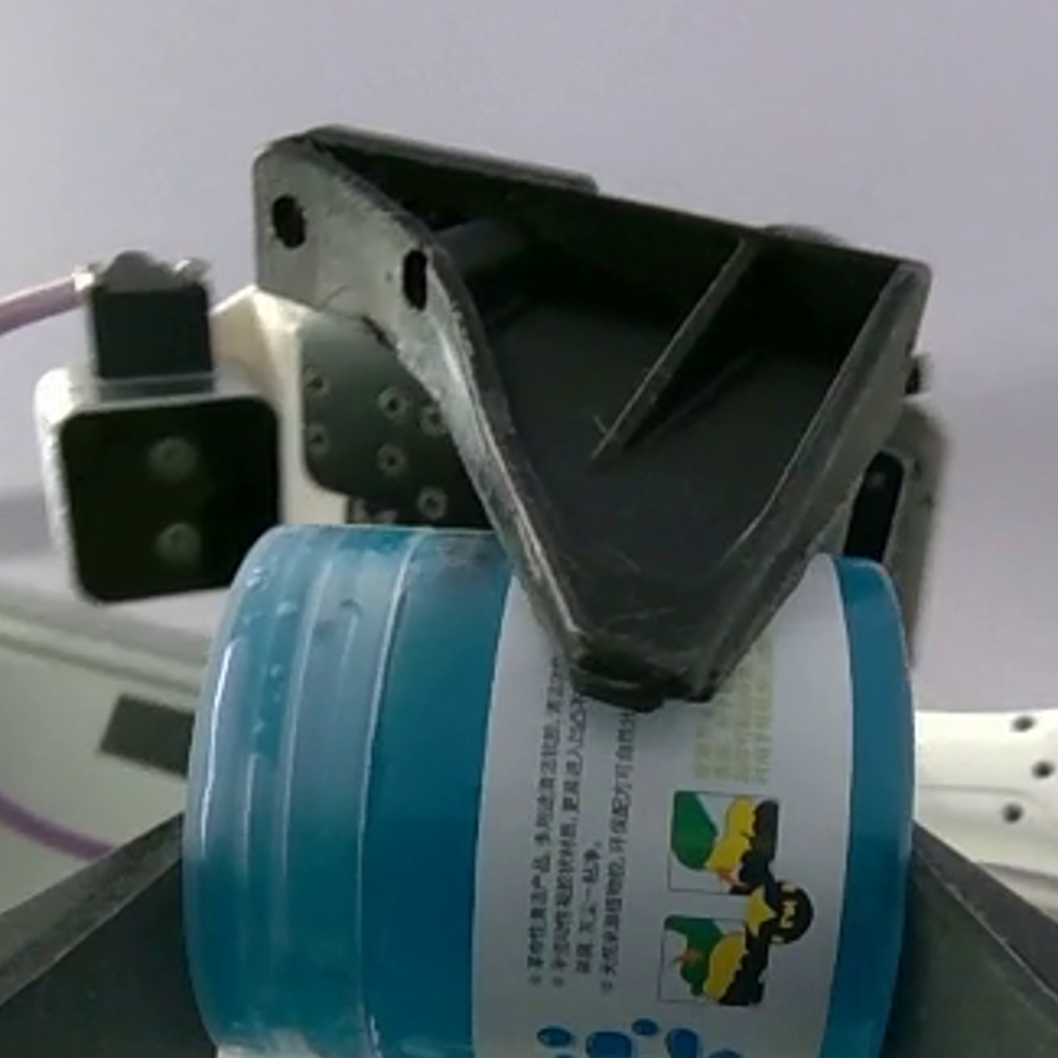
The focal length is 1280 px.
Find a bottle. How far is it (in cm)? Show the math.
Location: (460, 874)
Edge pixels: (188, 790), (909, 842)
Span in the image = √((909 - 188)² + (842 - 790)²) = 723 px
True span ≈ 6.9 cm
Distance = focal length × true span / span in the image = 1280 × 6.9 / 723 = 12.2 cm
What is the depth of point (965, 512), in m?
0.721
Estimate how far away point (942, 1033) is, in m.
0.110
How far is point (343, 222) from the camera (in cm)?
18.4
